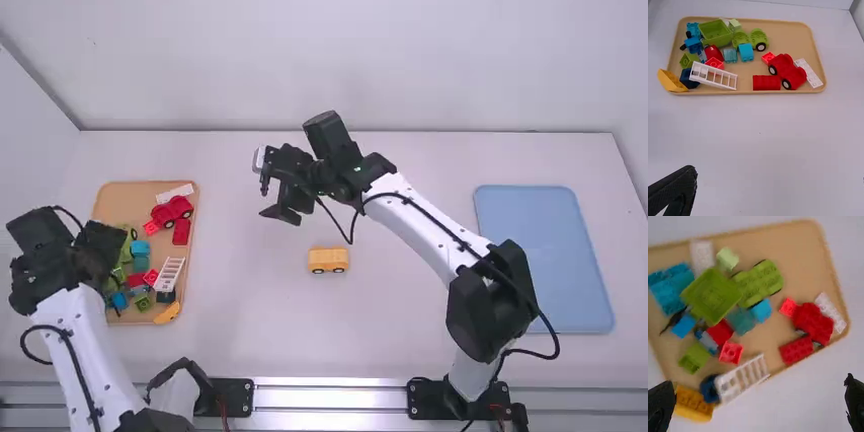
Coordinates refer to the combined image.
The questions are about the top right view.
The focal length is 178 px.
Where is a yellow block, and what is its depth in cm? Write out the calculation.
Pixel: (672, 81)
Endpoints: (658, 69), (679, 92)
Apparent size = sqrt((679 - 658)^2 + (92 - 69)^2) = 31 px
True size ≈ 6.3 cm
Depth = focal length * true size / apparent size = 178 * 6.3 / 31 = 36.2 cm
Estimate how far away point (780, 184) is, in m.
0.325
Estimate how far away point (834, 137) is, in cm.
39.1
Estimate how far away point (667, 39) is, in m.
0.456
